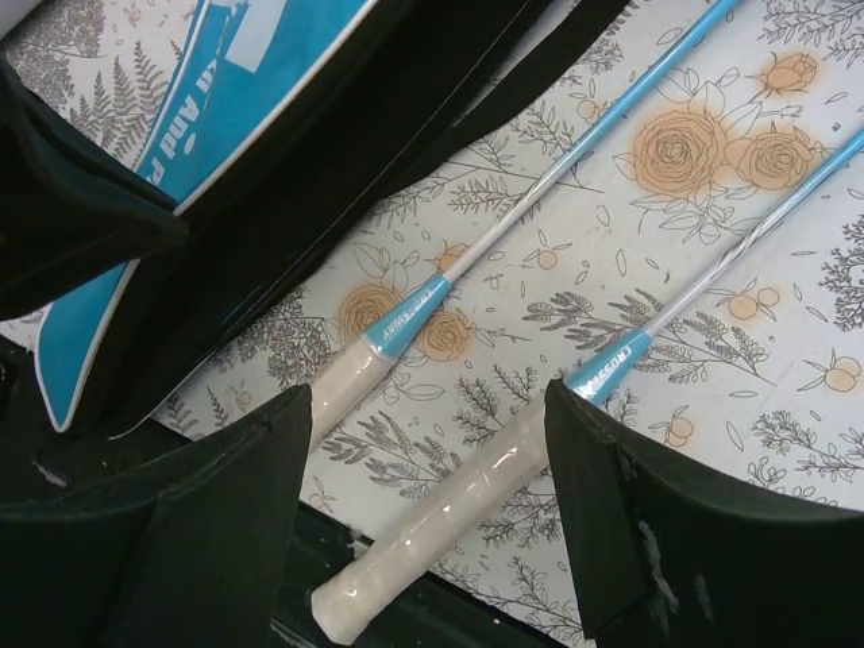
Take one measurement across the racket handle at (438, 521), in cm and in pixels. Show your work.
Real size ≈ 2.5 cm
Opposite edges: (420, 501), (457, 541)
Size in pixels = √((457 - 420)² + (541 - 501)²) = 54 px
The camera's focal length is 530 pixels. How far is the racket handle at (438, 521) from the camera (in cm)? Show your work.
Depth = focal length × real size / size in pixels = 530 × 2.5 / 54 = 24.5 cm
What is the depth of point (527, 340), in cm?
26.1
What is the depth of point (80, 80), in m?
0.368
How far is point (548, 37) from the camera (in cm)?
26.9
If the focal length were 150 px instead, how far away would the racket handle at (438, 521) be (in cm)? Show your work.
Depth = focal length × real size / size in pixels = 150 × 2.5 / 54 = 6.9 cm
